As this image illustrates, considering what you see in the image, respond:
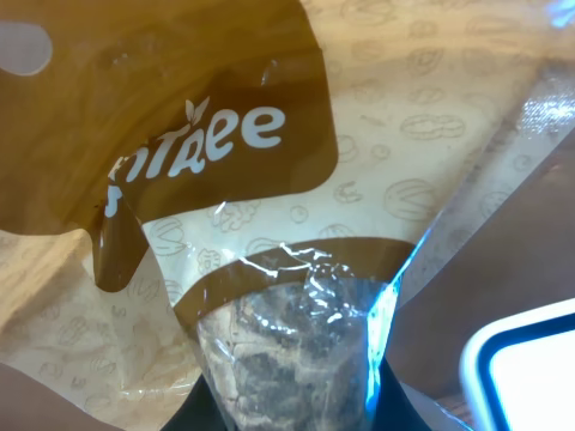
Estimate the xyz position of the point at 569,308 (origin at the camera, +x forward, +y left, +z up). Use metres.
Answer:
(0.165, -0.121, -0.040)

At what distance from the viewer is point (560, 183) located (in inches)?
7.92

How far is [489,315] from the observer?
9.31 inches

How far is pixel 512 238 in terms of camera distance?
21.8 centimetres

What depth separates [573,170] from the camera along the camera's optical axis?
19.7 cm

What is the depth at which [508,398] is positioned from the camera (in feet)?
0.52

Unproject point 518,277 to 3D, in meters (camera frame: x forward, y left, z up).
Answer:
(0.226, -0.135, -0.036)

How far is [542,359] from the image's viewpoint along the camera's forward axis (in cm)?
15.8

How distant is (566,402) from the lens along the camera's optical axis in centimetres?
14.6

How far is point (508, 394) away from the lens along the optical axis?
0.16m

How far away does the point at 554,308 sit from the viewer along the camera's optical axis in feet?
0.56

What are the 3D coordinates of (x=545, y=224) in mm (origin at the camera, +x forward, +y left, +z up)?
(211, -142, -5)
